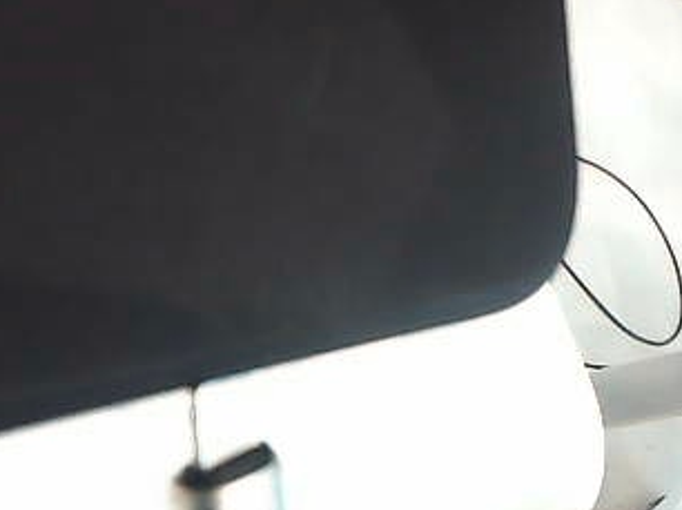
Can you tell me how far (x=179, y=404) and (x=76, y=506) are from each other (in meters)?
0.044

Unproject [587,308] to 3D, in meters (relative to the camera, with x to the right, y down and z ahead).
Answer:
(0.436, 0.094, 1.786)

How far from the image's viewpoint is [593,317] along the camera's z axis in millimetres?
1794

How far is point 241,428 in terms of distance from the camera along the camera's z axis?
0.312 meters

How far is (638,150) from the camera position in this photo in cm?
213.5

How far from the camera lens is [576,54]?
81.07 inches

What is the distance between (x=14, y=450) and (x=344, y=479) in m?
0.116

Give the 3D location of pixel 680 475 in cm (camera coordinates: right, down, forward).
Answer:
(59.2, 38.4, 177.7)

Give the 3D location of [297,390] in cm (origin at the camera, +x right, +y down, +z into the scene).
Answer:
(-1.4, 4.4, 33.4)

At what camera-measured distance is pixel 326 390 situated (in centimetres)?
34.3

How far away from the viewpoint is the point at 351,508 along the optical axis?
0.334 m

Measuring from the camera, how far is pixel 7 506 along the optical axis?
254 millimetres

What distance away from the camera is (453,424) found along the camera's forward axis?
15.09 inches

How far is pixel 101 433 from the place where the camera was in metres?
0.279
